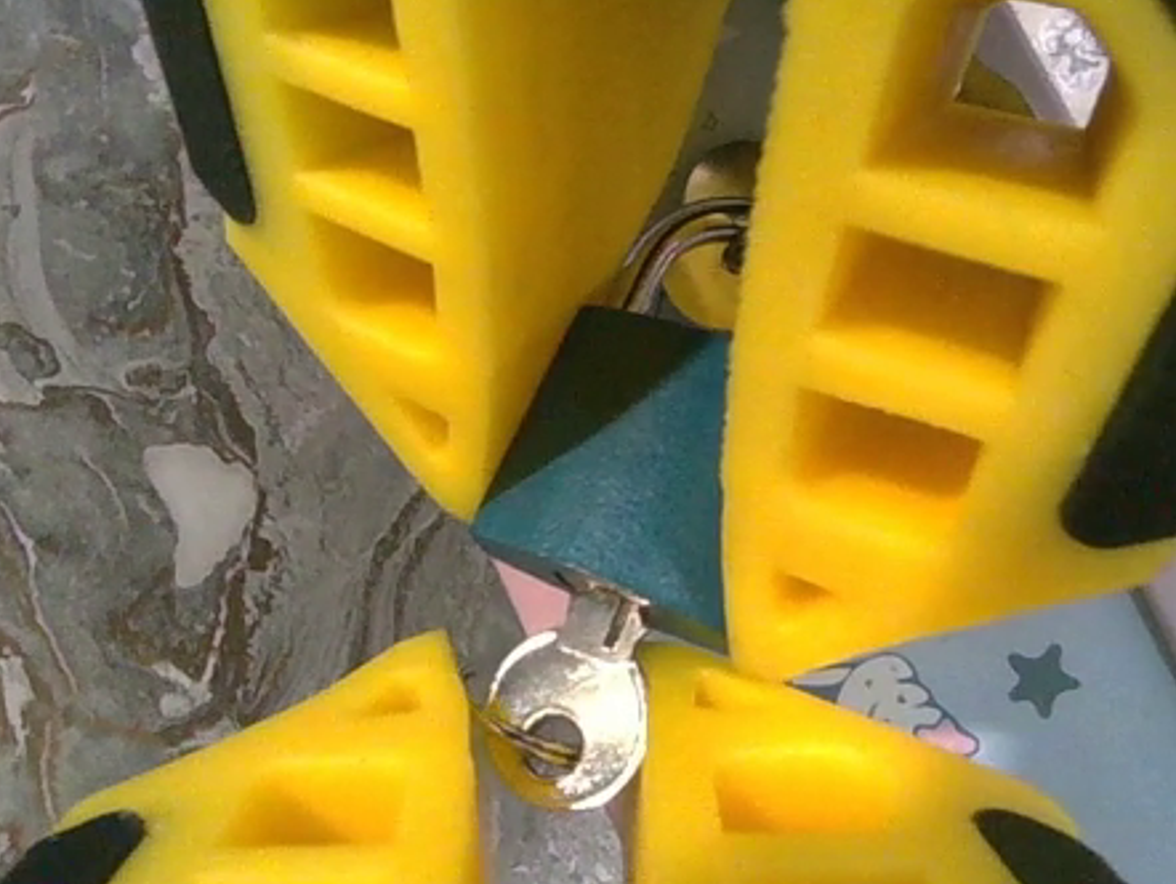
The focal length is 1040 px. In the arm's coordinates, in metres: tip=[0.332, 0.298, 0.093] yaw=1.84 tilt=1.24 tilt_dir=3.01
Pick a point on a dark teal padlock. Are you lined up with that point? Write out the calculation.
Dark teal padlock: pixel (607, 461)
Spot straight below the gripper: (559, 700)
Gap right in the image ≈ -0.007 m (measured in the arm's xy plane; from this camera angle, the point appears right of the landing spot)
Gap up in the image ≈ 0.016 m
Image right, in the arm's axes = (cos(yaw), sin(yaw)) = (cos(1.84), sin(1.84)) = (-0.266, 0.964)
Image up, in the arm's axes = (-sin(yaw), cos(yaw)) = (-0.964, -0.266)
Move = gap right · image right + gap up · image up = -0.007 · (-0.266, 0.964) + 0.016 · (-0.964, -0.266) = (-0.014, -0.011) m
New position = tip + move = (0.332, 0.298) + (-0.014, -0.011) = (0.318, 0.287) m
Length of the move = √((-0.014)² + (-0.011)²) = 0.018 m
Lined up (within 0.02 m)? 0.018 < 0.02, so yes
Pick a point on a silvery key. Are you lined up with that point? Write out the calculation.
Silvery key: pixel (562, 720)
Spot straight below the gripper: (559, 700)
Gap right in the image ≈ -0.004 m
Gap up in the image ≈ -0.003 m
Image right, in the arm's axes = (cos(yaw), sin(yaw)) = (cos(1.84), sin(1.84)) = (-0.266, 0.964)
Image up, in the arm's axes = (-sin(yaw), cos(yaw)) = (-0.964, -0.266)
Move = gap right · image right + gap up · image up = -0.004 · (-0.266, 0.964) + (-0.003) · (-0.964, -0.266) = (0.004, -0.003) m
New position = tip + move = (0.332, 0.298) + (0.004, -0.003) = (0.336, 0.295) m
Length of the move = √(0.004² + (-0.003)²) = 0.005 m
Lined up (within 0.02 m)? 0.005 < 0.02, so yes
